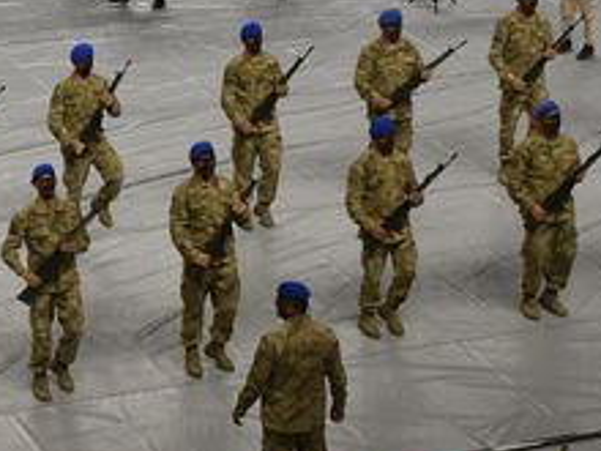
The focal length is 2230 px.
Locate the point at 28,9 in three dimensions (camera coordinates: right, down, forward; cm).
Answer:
(-296, -236, 2421)

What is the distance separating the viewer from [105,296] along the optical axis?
677 inches

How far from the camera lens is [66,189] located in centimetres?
1813

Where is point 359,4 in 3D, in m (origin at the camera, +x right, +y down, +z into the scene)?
(0.65, -2.45, 24.83)

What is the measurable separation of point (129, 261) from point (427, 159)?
3.66 metres

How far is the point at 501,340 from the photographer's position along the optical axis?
1685cm

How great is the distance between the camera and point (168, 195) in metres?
19.2

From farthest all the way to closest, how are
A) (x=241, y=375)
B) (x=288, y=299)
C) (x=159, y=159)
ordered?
(x=159, y=159)
(x=241, y=375)
(x=288, y=299)

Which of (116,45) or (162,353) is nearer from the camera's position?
(162,353)

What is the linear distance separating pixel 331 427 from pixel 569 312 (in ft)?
9.28

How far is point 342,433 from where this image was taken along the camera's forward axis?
15297 millimetres

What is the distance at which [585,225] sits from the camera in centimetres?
1911

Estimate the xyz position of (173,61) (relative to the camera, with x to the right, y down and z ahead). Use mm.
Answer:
(-1286, -1665, 22646)

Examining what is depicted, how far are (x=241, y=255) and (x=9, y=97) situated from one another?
13.9ft

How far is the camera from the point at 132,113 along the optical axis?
21058 millimetres

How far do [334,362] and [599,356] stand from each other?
3826 mm

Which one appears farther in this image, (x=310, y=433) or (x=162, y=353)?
(x=162, y=353)

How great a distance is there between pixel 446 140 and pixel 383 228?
449 cm

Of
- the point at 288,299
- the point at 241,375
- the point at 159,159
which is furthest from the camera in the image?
the point at 159,159

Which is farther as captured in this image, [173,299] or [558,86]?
[558,86]

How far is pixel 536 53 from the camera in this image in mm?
19772

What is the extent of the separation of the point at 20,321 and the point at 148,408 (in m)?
1.69

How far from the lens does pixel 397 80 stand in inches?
749
